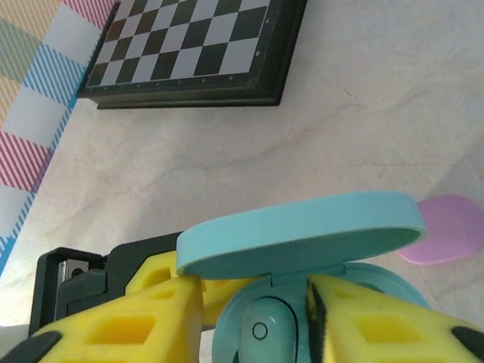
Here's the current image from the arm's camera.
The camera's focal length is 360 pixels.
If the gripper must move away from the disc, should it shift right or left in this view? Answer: left
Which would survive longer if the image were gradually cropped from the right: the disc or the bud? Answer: the bud
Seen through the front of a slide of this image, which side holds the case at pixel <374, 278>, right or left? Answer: right
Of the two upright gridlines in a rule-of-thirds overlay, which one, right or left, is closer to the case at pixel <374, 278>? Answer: right
